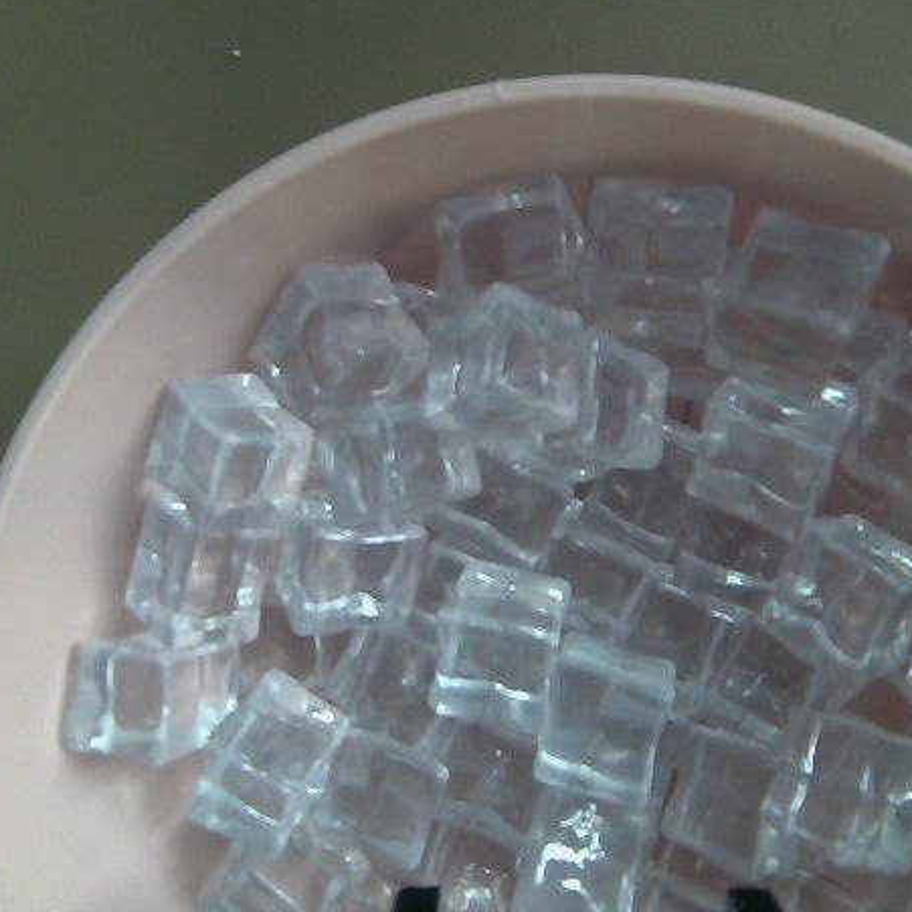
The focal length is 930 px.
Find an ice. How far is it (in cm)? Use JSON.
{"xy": [146, 700], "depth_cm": 16.9}
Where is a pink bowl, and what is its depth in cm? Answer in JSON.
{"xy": [65, 832], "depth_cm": 16.7}
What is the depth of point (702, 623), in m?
0.183
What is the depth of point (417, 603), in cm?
18.6
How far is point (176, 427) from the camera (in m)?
0.171
